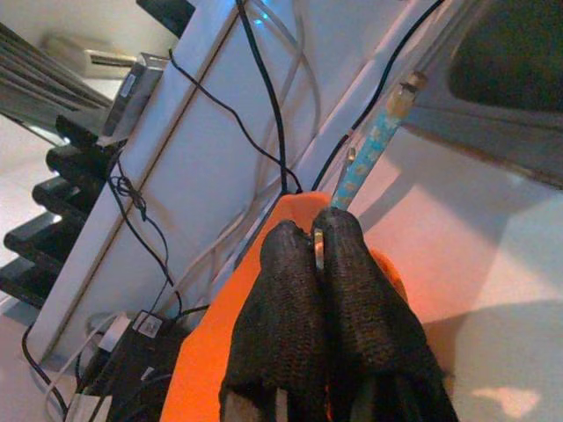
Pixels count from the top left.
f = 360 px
Which has more distance from the camera: pixel x=424, y=149 or the blue patterned utensil located at x=369, y=149?
pixel x=424, y=149
Distance from pixel x=413, y=165 to the blue patterned utensil located at x=369, y=149, in meters? Roughly is fine. Digits only.
0.18
Give the 3D distance separating pixel x=352, y=295 and pixel x=424, y=149. Use meters. Roughly is fine. Digits only.
0.23
Camera distance of pixel x=413, y=165, in meters? Roughly is fine. Digits only.
0.26
which one closer to camera, pixel x=537, y=393 or pixel x=229, y=93?
pixel x=537, y=393
between pixel x=123, y=93 and pixel x=352, y=295 which is further from camera
pixel x=123, y=93
